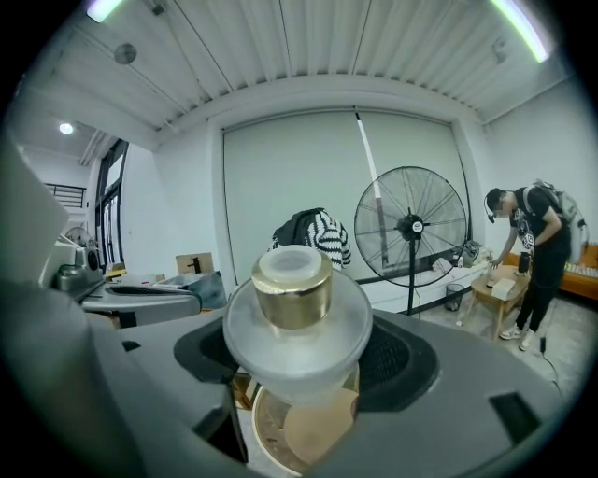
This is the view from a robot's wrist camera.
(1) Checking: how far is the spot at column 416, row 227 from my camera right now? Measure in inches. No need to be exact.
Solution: about 29 inches
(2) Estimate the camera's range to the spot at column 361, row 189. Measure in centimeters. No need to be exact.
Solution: about 140 centimeters
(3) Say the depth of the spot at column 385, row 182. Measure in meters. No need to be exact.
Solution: about 0.82 meters
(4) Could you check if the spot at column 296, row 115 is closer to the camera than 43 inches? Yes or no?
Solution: no
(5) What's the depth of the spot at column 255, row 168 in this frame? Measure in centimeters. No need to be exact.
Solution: about 148 centimeters
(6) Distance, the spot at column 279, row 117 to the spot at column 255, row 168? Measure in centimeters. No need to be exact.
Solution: about 73 centimeters
